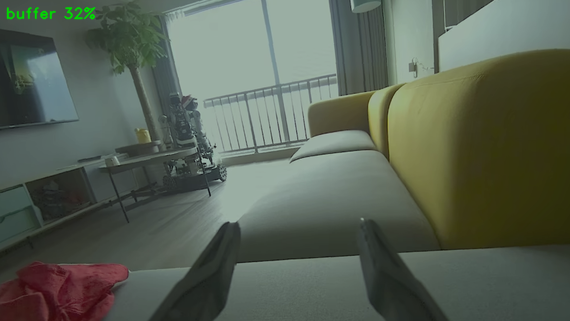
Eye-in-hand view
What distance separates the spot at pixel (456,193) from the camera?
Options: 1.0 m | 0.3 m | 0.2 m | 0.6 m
0.6 m
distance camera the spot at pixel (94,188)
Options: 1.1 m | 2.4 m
2.4 m
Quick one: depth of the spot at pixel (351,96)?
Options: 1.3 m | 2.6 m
2.6 m
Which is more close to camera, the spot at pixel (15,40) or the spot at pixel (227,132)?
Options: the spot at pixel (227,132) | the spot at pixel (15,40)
the spot at pixel (15,40)
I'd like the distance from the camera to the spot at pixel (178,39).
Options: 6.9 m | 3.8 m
3.8 m
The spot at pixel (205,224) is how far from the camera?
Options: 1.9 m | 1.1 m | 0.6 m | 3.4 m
1.9 m
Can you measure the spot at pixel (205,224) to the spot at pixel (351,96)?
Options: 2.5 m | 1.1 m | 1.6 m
1.6 m
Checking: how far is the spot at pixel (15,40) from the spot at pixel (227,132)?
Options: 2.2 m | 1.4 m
2.2 m
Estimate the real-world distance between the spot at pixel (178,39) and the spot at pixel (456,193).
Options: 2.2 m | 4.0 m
4.0 m
